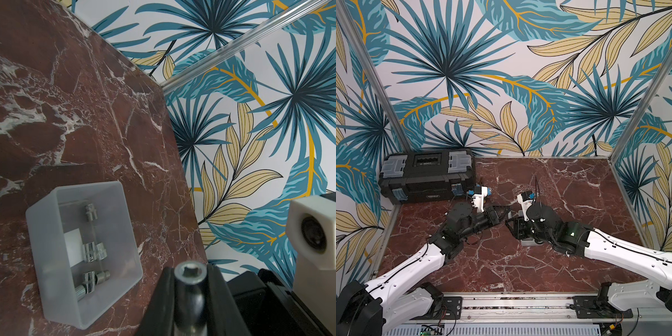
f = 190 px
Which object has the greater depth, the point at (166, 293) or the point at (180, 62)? The point at (180, 62)
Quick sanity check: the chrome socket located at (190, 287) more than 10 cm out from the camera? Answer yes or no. No
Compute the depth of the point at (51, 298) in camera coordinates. ~23.1 cm
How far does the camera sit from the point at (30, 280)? ~24.5 cm
